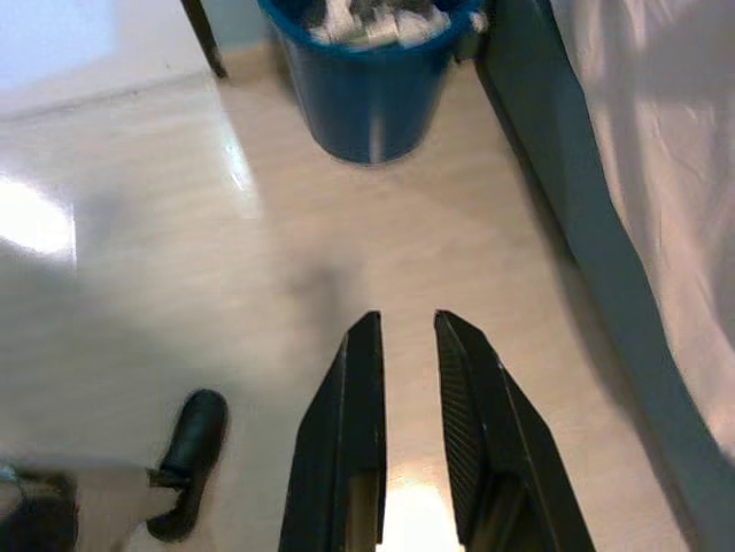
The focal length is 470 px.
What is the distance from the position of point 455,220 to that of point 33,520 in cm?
65.8

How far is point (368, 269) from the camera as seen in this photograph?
748 millimetres

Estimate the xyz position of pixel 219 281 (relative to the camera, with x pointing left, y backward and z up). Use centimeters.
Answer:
(24.1, -73.9, -1.7)

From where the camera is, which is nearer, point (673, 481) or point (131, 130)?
point (673, 481)

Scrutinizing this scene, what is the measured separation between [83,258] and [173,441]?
0.353 meters

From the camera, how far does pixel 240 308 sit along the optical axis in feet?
2.366

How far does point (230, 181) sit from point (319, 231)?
0.186 m

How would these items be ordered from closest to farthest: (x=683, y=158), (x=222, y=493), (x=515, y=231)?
(x=683, y=158), (x=222, y=493), (x=515, y=231)

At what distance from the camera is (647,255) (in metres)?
0.482

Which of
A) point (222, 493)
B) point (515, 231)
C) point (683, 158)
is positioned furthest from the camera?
point (515, 231)

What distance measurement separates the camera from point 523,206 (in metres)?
0.802

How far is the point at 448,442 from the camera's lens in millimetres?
89

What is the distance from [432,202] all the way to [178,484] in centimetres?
56.3

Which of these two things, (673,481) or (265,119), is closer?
(673,481)

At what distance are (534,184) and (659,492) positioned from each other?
49.9 cm

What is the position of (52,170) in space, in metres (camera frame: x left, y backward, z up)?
(0.560, -0.806, 0.175)

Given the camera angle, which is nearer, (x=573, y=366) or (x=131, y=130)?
(x=573, y=366)

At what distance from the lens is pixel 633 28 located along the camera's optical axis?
452 millimetres

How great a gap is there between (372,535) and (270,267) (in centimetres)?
69.8

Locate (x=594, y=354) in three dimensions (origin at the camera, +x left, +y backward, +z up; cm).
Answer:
(-33.4, -69.8, -12.6)

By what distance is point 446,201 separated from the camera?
31.69 inches

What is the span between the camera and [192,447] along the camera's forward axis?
609 millimetres

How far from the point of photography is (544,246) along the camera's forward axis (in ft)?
2.543
